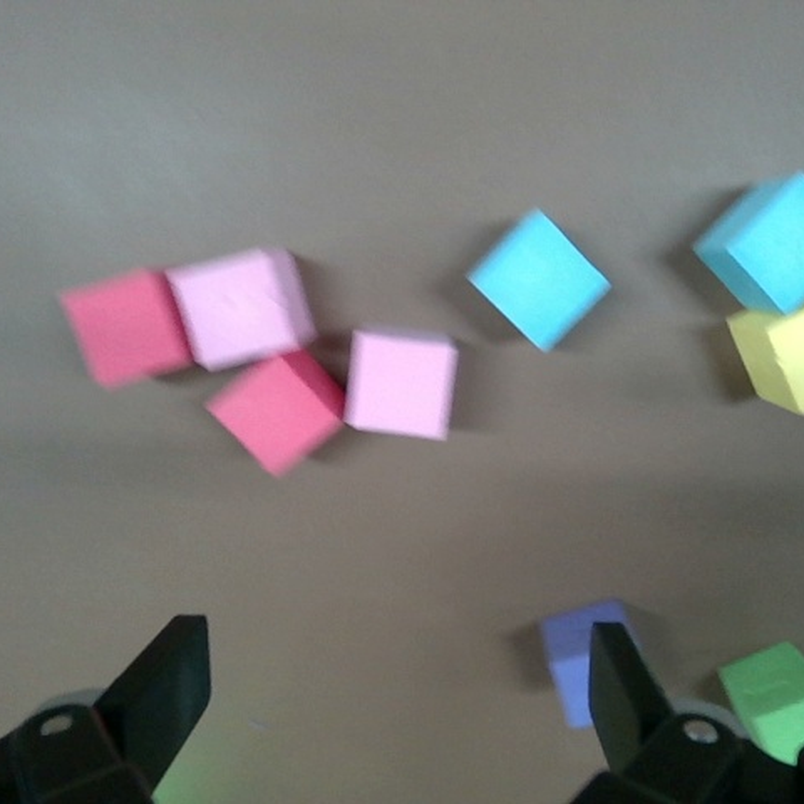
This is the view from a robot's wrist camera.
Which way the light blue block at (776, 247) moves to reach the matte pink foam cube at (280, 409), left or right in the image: left.
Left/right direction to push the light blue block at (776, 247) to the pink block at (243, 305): left.
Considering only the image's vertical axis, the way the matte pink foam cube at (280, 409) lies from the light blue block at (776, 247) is down.
